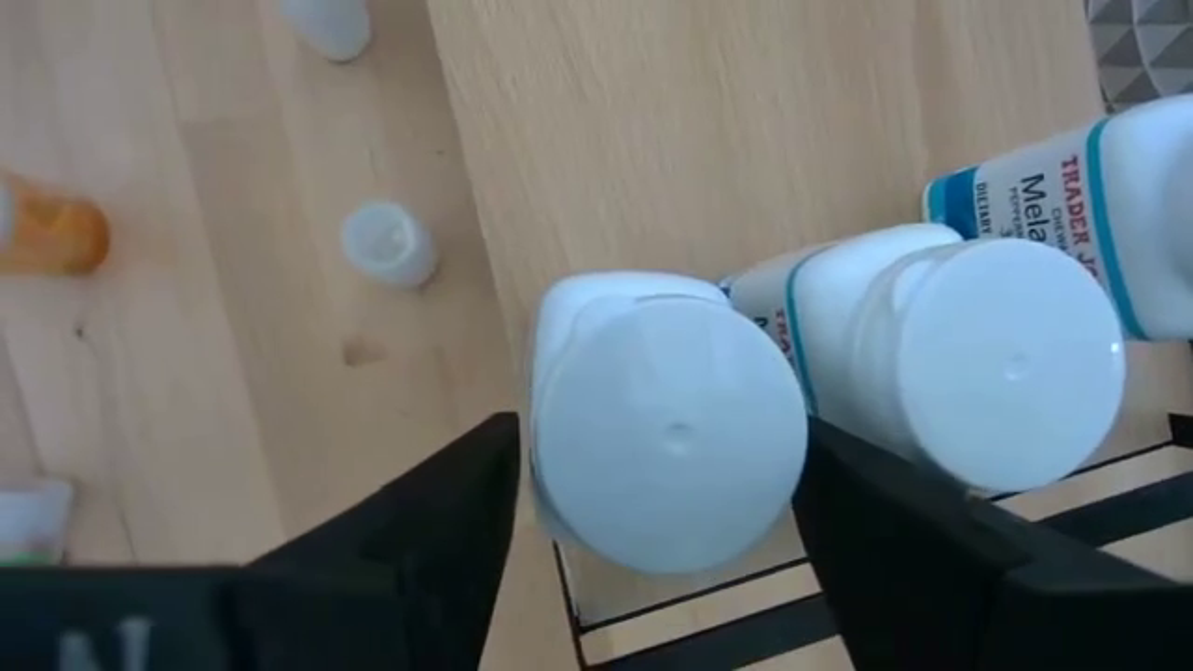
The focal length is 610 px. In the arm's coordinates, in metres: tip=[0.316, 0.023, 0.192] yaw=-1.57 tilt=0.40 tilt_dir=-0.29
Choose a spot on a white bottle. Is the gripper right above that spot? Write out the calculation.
White bottle: pixel (666, 444)
Spot straight below the gripper: (654, 438)
Gap right in the picture ~ -0.003 m
Gap up in the picture ~ 0.003 m
Picture right, in the arm's axes = (cos(yaw), sin(yaw)) = (cos(-1.57), sin(-1.57)) = (0.001, -1.000)
Picture up, in the arm's axes = (-sin(yaw), cos(yaw)) = (1.000, 0.001)
Move = gap right * picture right + gap up * picture up = -0.003 * (0.001, -1.000) + 0.003 * (1.000, 0.001) = (0.003, 0.003) m
Target = tip + move = (0.316, 0.023) + (0.003, 0.003) = (0.319, 0.026) m
Distance to move = sqrt(0.003**2 + 0.003**2) = 0.004 m
Lined up (within 0.02 m)? 0.004 < 0.02, so yes
